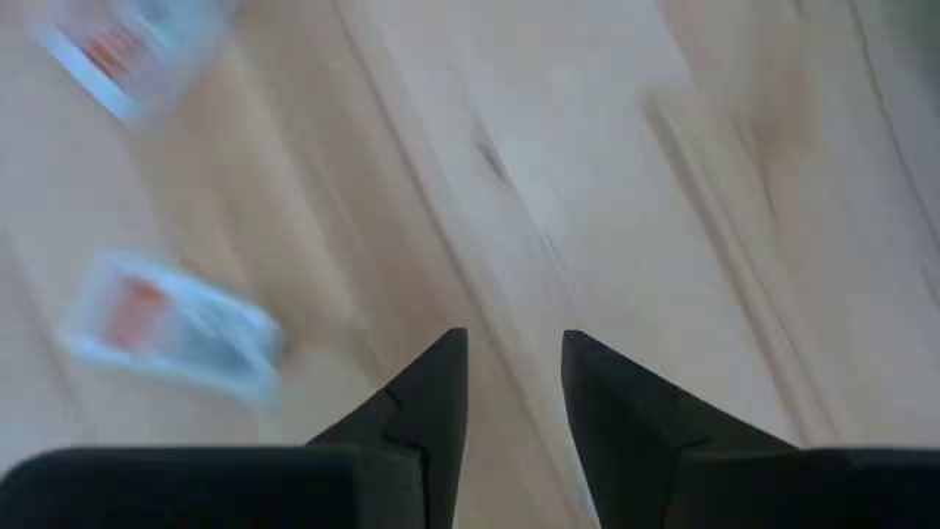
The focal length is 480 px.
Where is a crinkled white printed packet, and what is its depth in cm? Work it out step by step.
Position in the image: (154, 324)
Edges: (78, 299), (279, 351)
Size in the image = sqrt((279 - 78)^2 + (351 - 299)^2) = 208 px
Actual size ≈ 6.3 cm
Distance = focal length * actual size / size in the image = 480 * 6.3 / 208 = 14.5 cm
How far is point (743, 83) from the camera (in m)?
0.158
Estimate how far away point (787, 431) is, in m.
0.153
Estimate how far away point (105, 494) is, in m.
0.035
